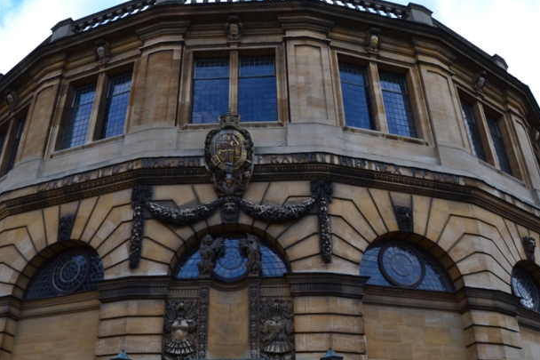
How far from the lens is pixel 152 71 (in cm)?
1931

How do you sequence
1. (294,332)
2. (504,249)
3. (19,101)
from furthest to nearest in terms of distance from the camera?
(19,101) → (504,249) → (294,332)

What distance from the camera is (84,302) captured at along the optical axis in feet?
53.4

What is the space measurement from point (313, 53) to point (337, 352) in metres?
10.1

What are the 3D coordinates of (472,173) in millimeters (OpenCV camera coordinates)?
(6534, -196, 18641)

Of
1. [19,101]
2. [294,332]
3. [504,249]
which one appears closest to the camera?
[294,332]

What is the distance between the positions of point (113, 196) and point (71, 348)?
461 centimetres

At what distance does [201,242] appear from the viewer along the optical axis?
1609 cm

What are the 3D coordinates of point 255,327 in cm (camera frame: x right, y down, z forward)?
(-39, 387, 1471)

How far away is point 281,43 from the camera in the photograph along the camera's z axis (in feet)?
65.2

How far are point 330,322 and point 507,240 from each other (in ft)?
24.1

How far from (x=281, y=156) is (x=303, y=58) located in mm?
4211

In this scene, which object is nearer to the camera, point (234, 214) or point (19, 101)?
point (234, 214)

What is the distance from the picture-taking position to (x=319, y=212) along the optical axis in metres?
16.2

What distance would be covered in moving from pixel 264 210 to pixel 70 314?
21.6ft

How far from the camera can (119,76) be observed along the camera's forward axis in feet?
68.7

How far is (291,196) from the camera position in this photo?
1649 centimetres

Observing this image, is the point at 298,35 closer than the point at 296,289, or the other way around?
the point at 296,289

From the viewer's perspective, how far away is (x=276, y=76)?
19.4 metres

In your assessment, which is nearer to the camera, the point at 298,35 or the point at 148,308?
the point at 148,308

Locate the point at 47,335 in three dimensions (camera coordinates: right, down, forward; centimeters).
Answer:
(-660, 461, 1631)

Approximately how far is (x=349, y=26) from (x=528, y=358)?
12408 millimetres

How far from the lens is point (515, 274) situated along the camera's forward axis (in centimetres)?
1911
